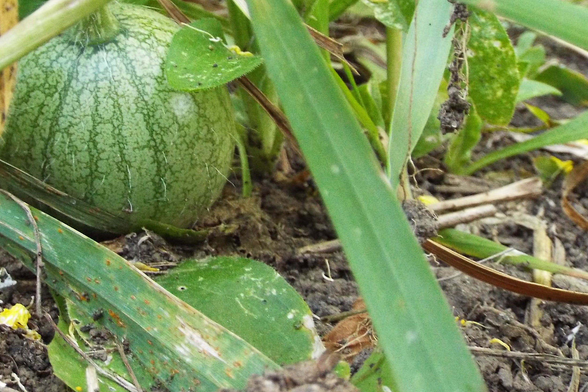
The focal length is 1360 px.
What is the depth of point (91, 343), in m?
0.31
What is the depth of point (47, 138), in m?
0.35
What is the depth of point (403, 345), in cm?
24.7
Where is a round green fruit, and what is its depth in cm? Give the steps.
Location: (119, 125)
Edges: (18, 68), (223, 182)
Size in the image = √((223 − 18)² + (182 − 68)²) = 235 px
Actual size ≈ 6.1 cm
Distance from the camera = focal length × actual size ÷ size in the image = 1360 × 6.1 ÷ 235 = 35.3 cm
